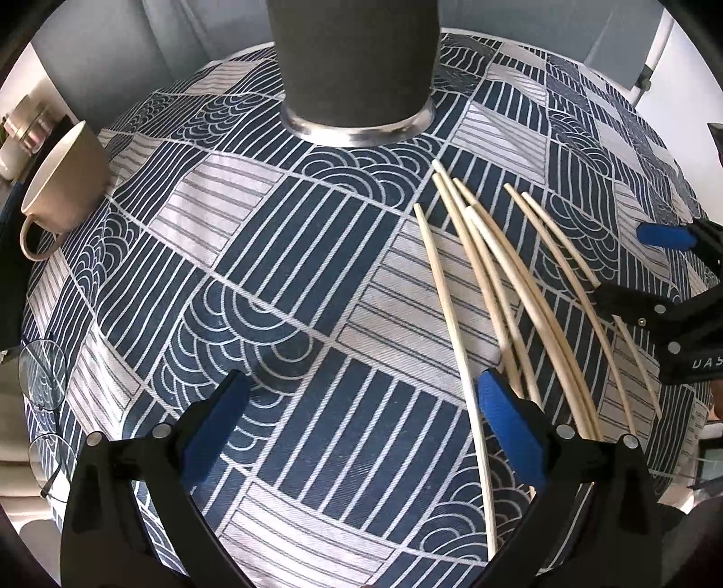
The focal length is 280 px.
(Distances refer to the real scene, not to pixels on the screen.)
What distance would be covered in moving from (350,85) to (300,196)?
0.239ft

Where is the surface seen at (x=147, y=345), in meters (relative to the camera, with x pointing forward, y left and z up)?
(0.123, 0.122, -0.029)

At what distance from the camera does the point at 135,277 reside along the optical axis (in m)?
0.14

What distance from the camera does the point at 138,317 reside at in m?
0.13

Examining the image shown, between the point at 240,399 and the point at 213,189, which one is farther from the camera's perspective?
the point at 213,189

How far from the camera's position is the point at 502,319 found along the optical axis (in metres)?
0.13

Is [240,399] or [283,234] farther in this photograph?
[283,234]

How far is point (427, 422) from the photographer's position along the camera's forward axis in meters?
0.11

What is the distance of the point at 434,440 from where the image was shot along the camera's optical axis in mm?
110

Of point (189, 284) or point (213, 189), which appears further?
point (213, 189)

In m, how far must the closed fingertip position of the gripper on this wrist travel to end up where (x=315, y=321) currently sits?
0.03

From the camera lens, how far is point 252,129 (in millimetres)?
174

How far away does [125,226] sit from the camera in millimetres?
150

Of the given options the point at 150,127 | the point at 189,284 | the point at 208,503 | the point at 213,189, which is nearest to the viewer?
the point at 208,503

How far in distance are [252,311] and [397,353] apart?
73 mm

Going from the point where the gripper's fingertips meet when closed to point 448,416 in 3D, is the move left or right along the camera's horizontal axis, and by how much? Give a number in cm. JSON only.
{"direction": "right", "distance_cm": 4.0}

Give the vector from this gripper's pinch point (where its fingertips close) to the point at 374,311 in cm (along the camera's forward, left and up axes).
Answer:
(0.1, -0.6, 2.7)

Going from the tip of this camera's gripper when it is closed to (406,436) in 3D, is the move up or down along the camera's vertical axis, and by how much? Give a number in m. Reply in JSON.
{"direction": "down", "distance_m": 0.027}

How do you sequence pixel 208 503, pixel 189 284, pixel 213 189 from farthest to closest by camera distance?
1. pixel 213 189
2. pixel 189 284
3. pixel 208 503

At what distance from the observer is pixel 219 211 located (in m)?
0.15

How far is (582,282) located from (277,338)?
0.18 m

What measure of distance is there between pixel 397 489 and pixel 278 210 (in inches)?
6.16

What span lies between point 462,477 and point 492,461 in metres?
0.02

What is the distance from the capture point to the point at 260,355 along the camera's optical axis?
0.12 metres

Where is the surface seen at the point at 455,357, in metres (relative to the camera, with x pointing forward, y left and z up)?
(0.124, -0.045, -0.029)

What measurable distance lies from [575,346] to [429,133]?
169 mm

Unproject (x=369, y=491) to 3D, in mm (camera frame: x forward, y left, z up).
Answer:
(102, -4, -88)
